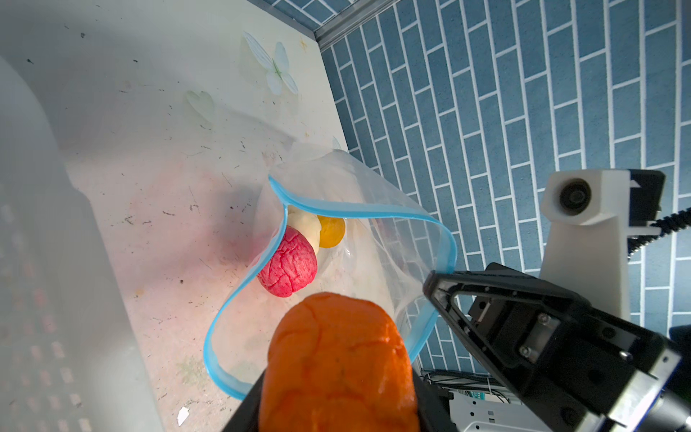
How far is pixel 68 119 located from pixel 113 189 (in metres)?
0.051

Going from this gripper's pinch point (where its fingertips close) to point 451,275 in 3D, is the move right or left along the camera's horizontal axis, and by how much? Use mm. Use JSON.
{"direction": "right", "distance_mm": 70}

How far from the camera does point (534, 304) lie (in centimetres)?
14.2

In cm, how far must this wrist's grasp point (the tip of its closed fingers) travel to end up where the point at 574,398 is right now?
13.5

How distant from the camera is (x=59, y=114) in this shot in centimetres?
17.2

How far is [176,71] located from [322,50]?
48.3 centimetres

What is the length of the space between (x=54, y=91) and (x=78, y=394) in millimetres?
195

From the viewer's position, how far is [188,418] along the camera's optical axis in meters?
0.210

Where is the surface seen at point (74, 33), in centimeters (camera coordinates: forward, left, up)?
(18.7, 20.1, 14.7)

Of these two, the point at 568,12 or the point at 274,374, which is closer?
the point at 274,374

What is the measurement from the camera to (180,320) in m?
0.218

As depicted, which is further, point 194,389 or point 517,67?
point 517,67

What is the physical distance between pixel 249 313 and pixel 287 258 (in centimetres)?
9.5

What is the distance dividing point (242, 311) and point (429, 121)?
56.9cm

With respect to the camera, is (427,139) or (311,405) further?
(427,139)

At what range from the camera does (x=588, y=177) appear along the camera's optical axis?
0.147 meters

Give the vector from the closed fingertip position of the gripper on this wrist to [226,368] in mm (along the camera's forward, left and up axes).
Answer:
(154, 111, -75)

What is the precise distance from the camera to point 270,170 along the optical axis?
35.0 cm

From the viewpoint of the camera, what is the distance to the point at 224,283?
0.853 ft

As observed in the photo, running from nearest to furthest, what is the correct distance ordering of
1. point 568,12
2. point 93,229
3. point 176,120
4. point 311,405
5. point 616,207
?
1. point 311,405
2. point 616,207
3. point 93,229
4. point 176,120
5. point 568,12

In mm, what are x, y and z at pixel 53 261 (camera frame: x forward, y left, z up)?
(158, 185, -15)

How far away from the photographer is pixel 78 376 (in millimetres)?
158

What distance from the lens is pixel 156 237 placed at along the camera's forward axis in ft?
0.694

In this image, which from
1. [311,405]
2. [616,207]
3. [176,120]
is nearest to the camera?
[311,405]

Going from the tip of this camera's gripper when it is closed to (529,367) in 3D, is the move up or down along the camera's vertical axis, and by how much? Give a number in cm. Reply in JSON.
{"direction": "down", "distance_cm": 2.0}

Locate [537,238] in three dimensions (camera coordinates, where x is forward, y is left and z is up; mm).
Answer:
(581, -484, -6)

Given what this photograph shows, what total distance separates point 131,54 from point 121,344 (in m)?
0.233
